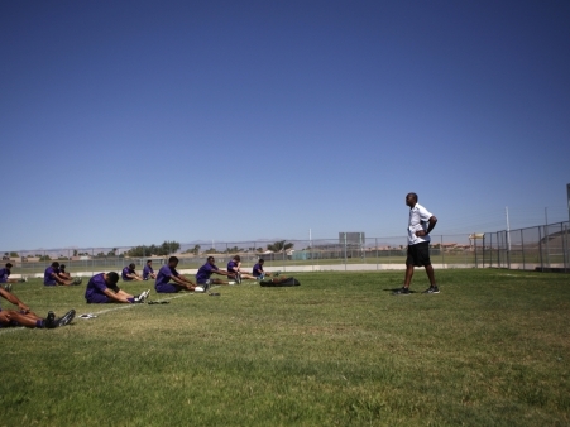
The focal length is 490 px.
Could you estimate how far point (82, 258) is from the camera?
57934 millimetres

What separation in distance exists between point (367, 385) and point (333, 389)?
0.96ft

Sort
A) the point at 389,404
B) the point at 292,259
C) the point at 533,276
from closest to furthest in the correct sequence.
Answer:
the point at 389,404 < the point at 533,276 < the point at 292,259

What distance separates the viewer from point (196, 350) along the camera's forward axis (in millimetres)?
5398

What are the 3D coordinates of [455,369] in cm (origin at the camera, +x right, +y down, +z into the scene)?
(149, 137, 442)

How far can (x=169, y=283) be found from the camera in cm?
1669

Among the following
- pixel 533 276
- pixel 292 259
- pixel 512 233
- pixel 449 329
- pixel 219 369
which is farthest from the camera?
pixel 292 259

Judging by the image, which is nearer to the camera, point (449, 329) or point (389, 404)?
point (389, 404)

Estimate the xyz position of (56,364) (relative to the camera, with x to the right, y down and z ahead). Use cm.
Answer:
(-224, 148, 471)

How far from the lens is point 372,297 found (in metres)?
11.6

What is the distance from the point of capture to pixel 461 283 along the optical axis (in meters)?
15.9

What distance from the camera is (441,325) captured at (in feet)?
22.6

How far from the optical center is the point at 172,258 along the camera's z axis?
51.8 feet

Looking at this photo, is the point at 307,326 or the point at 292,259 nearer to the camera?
the point at 307,326

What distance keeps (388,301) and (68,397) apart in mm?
7874

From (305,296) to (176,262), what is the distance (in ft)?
17.0

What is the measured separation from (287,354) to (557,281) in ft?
46.6

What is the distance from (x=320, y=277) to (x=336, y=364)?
20.0m

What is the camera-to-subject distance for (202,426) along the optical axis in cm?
306

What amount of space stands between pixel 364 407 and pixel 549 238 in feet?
99.0

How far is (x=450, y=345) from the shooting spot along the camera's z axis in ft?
18.0

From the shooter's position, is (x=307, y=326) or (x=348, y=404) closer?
(x=348, y=404)

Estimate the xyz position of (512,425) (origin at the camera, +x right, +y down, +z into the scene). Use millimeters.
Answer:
(1387, 1296, 3092)
